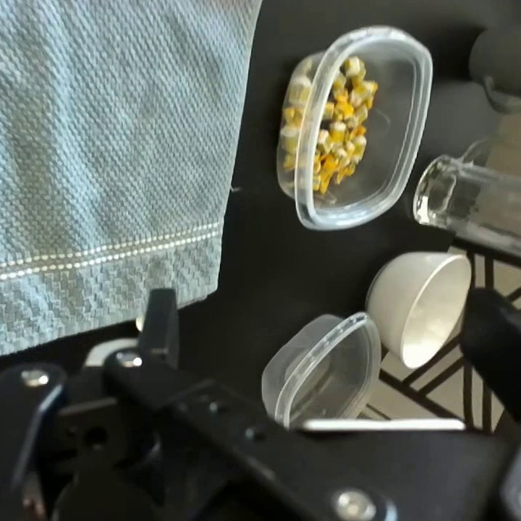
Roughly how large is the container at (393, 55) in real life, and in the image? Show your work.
Physical size ≈ 16.3 cm
Edges: (331, 229), (371, 27)
Size in the image = √((371 - 331)² + (229 - 27)²) = 206 px
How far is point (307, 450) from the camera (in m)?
0.079
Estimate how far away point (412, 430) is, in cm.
9.7
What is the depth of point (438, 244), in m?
0.757
